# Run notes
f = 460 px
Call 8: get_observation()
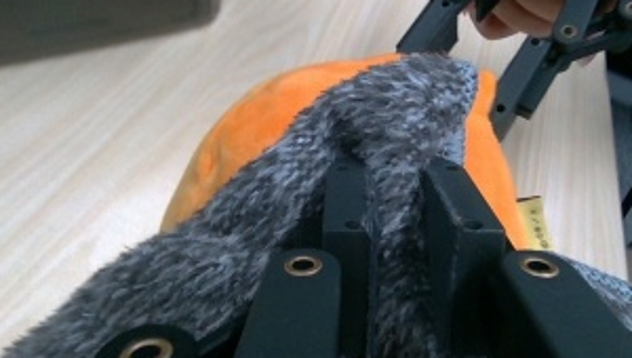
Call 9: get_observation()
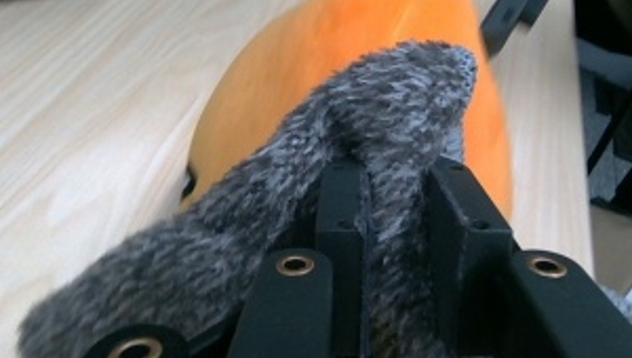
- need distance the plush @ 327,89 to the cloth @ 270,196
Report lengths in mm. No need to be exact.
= 28
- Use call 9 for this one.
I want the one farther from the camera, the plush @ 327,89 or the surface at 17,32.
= surface at 17,32
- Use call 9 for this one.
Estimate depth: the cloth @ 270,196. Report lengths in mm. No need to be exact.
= 94
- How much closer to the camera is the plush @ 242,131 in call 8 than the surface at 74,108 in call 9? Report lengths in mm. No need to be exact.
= 106
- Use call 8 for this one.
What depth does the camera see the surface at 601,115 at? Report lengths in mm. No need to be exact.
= 316
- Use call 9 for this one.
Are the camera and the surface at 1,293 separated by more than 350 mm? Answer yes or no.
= No.
